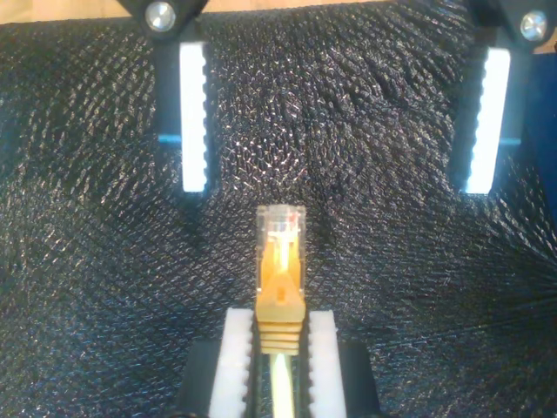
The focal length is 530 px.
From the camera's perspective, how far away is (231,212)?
0.463 meters

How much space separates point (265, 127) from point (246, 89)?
0.141 feet

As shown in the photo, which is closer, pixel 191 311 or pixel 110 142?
pixel 191 311

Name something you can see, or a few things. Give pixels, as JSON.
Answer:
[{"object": "cable", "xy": [281, 282]}]

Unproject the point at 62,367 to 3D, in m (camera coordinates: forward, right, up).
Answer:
(0.418, -0.174, -0.126)

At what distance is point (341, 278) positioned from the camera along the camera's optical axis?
450mm

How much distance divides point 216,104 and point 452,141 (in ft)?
0.729

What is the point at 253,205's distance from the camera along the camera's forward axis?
0.467 metres

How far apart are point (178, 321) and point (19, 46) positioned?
303 mm

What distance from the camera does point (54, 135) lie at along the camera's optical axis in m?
0.476

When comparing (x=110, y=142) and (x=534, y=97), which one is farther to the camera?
(x=534, y=97)

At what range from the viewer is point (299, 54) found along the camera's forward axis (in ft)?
1.690

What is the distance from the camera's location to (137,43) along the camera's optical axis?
1.663ft

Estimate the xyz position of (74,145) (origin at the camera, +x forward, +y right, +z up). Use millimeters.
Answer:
(474, -187, 54)

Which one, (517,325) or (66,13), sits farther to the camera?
(66,13)

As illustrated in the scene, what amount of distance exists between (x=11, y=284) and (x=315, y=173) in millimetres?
272

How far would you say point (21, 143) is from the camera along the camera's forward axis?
0.473m

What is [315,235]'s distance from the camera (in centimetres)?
46.0
